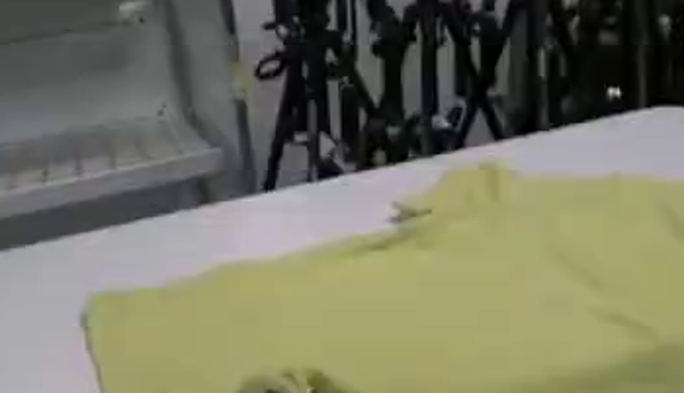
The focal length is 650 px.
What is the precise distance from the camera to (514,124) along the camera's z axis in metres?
1.591

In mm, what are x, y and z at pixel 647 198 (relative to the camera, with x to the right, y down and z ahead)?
(237, 3, 543)

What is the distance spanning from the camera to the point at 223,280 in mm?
475

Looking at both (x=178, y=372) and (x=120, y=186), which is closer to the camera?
(x=178, y=372)

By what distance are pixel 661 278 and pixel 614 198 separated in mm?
130

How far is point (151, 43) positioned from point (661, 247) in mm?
1121

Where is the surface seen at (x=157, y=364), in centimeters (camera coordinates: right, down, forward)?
(-11.4, 10.3, 37.9)

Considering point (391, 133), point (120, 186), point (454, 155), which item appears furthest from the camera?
point (391, 133)

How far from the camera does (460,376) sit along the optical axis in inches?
13.87

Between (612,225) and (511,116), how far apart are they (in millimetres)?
1146

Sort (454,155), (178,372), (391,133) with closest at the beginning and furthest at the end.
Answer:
(178,372)
(454,155)
(391,133)

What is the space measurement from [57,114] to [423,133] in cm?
76.8

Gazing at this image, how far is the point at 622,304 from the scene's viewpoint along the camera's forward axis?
1.343ft

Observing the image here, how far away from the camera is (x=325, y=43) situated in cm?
121.3

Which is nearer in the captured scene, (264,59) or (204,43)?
(204,43)

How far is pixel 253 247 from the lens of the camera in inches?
22.19

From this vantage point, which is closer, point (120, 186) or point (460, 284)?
point (460, 284)

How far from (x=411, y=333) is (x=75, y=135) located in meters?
1.071

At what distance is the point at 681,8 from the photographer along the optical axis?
1537 mm

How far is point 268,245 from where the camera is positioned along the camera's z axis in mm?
566

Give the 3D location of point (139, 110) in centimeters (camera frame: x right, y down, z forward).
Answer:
(-43.7, -18.5, 136.1)

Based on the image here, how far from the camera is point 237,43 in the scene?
3.074ft

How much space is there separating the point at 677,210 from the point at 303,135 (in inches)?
37.86
